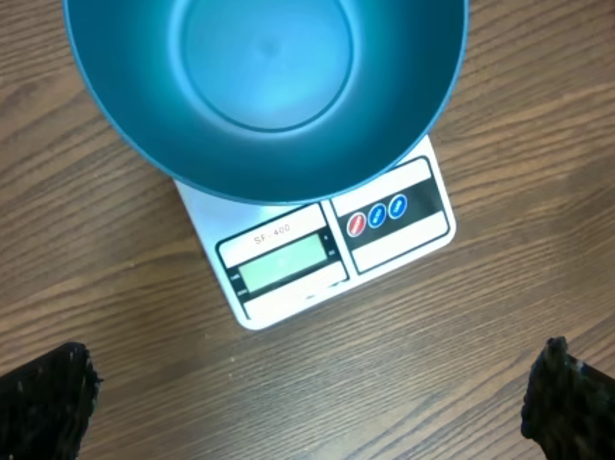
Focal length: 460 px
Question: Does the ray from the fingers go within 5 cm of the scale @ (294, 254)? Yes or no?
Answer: No.

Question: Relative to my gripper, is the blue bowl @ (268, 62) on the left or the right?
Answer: I'd say left.

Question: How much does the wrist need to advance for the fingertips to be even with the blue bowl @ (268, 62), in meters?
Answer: 0.189 m.

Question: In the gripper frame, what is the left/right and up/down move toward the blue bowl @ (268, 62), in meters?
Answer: The gripper should go 0.027 m to the left and 0.034 m up.

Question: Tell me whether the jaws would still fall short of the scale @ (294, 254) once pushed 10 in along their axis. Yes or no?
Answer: No.

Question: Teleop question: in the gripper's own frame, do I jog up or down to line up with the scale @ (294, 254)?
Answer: To aim directly at the scale @ (294, 254), the end effector must shift, in its own frame, down.

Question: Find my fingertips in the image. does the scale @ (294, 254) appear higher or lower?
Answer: The scale @ (294, 254) is higher in the image.

